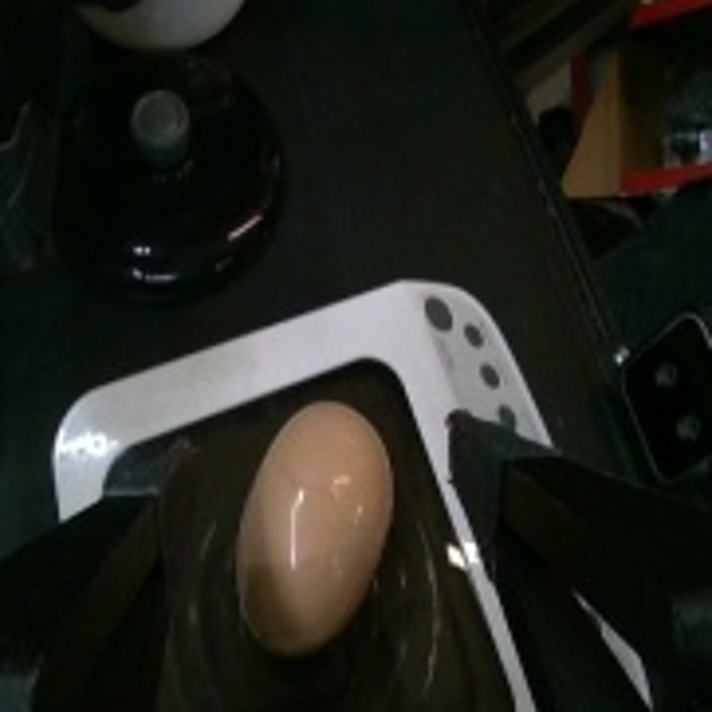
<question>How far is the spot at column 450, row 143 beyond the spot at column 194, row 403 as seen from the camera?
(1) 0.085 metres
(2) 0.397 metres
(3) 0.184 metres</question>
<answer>1</answer>
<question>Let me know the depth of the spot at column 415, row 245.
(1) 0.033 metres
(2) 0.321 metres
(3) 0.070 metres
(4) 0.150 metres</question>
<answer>2</answer>
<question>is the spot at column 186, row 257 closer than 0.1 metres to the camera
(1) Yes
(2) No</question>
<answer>2</answer>
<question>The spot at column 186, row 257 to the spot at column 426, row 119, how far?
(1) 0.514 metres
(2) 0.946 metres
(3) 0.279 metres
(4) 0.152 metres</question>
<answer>4</answer>
